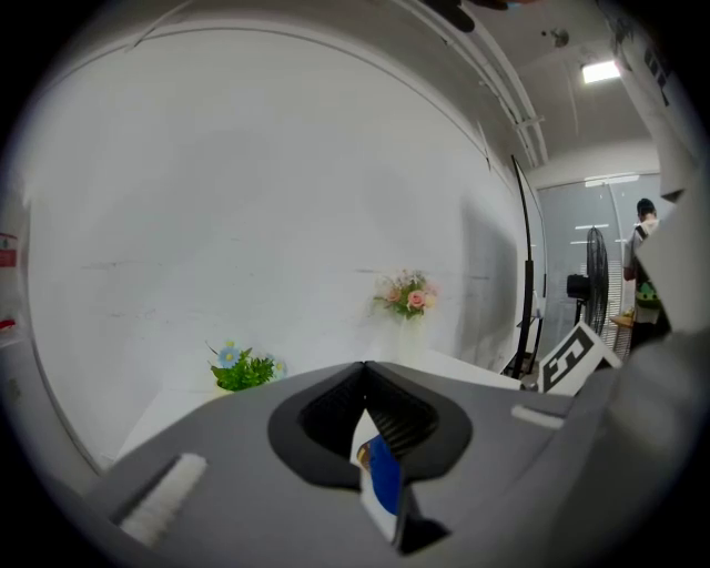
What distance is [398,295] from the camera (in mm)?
443

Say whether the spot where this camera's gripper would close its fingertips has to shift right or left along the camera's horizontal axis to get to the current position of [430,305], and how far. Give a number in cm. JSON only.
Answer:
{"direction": "right", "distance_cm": 18.3}

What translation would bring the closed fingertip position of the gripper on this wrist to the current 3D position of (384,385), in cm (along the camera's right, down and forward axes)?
(0.8, 0.6, -2.4)

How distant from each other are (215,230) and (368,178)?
0.460 m

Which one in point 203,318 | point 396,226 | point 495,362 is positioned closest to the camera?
point 203,318

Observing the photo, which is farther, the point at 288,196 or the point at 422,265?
the point at 422,265

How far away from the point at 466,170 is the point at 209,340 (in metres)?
1.434

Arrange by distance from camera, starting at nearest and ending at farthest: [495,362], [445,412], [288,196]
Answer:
[445,412], [288,196], [495,362]

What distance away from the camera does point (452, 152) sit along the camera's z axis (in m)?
0.757

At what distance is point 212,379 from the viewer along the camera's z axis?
259 millimetres

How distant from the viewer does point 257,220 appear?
0.347m

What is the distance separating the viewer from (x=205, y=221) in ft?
0.946

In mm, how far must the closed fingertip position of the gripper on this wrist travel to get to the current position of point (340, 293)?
345

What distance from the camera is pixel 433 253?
638mm

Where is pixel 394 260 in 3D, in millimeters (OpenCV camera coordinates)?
(125, -72, 540)

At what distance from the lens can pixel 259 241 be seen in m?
0.350

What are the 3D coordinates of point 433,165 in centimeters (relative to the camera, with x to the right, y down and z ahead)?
(36.2, -55.0, 65.5)

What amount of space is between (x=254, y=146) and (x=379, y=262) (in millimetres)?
486

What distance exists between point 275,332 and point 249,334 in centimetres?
6.3

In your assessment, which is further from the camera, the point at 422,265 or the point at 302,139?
the point at 422,265

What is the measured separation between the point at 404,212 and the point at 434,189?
0.848 feet

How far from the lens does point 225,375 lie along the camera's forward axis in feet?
0.726

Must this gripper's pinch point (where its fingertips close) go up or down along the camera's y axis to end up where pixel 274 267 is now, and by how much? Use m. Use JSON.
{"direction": "up", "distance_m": 0.087}

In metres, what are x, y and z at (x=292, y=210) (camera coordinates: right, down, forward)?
(-0.161, -0.180, 0.385)

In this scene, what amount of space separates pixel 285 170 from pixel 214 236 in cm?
24.3

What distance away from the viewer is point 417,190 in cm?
59.8

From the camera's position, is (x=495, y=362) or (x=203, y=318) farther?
(x=495, y=362)
